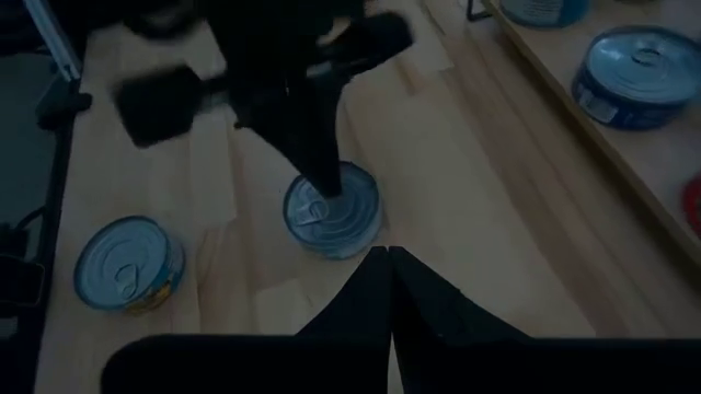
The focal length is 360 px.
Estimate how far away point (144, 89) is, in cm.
17.7
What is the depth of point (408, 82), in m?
0.410
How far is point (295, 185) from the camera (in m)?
0.320
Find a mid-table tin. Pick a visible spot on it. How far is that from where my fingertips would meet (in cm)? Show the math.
Where the fingertips would meet: pixel (386, 259), depth ≈ 10.9 cm
Mid-table tin: pixel (332, 210), depth ≈ 30.2 cm
Forward = object depth − fingertip depth = 30.2 − 10.9 = 19.3 cm
Right of the fingertips ≈ -2.7 cm
Down from the fingertips ≈ -0.9 cm
Straight-line distance = √(forward² + right² + down²) = √(19.3² + (-2.7)² + (-0.9)²) = 19.5 cm
